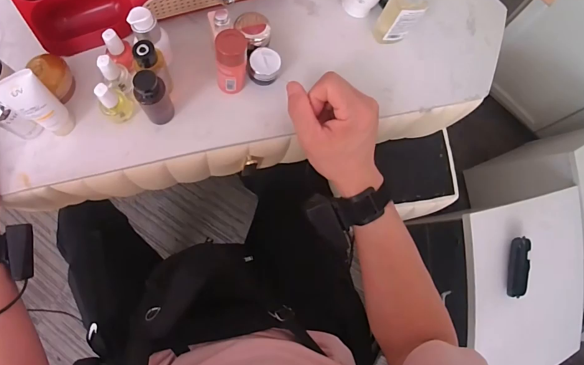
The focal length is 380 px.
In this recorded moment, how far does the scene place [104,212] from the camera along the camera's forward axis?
0.606 m

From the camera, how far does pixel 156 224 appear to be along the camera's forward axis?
106.6 cm

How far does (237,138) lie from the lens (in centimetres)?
43.3

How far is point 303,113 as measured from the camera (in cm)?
39.4

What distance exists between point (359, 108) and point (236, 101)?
0.486 feet

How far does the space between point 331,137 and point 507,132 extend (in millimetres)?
1055

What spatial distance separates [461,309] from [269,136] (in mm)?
508

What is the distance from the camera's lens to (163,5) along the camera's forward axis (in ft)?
1.251

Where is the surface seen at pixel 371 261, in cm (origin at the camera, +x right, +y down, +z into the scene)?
(9.4, 8.8, 42.6)

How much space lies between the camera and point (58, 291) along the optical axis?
0.948 meters

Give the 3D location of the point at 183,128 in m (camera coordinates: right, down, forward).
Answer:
(-0.122, -0.062, 0.419)

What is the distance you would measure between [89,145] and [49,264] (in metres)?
0.805

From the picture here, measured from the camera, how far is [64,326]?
0.939m

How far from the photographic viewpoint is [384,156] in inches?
23.88

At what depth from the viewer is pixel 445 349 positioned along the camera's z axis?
37.2 centimetres

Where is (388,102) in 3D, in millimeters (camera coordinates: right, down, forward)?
(126, -98, 470)

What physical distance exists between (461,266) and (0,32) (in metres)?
0.858
